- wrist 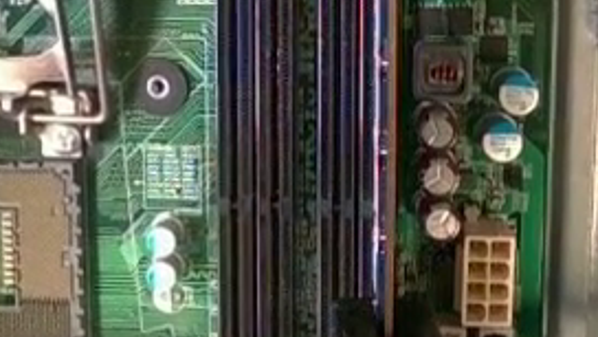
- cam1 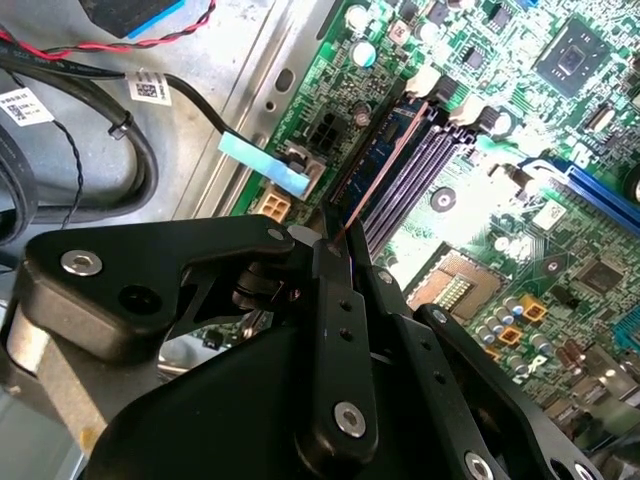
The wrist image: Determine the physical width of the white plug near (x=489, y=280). roughly 0.011 metres
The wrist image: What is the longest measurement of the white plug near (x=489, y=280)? roughly 0.022 metres
